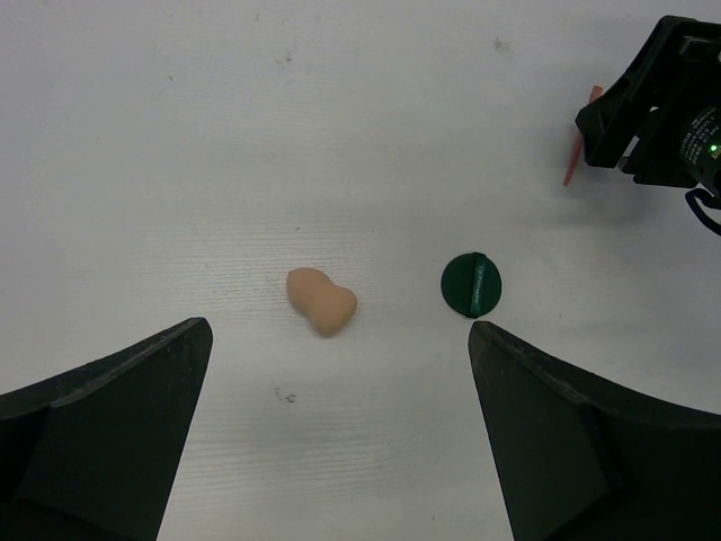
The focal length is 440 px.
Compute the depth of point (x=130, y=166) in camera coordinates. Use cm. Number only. 33.3
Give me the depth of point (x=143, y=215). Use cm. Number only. 33.0
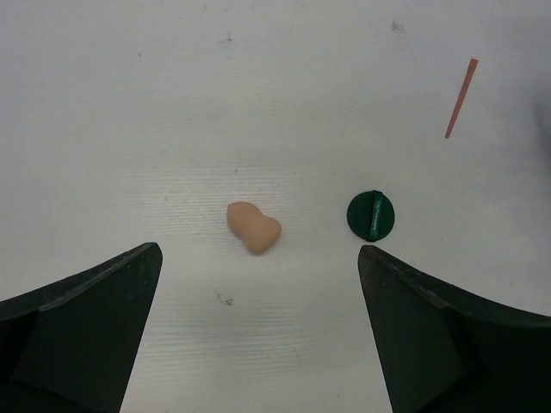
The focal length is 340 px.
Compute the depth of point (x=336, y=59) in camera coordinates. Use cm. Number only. 36.8
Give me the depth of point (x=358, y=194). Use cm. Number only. 35.3
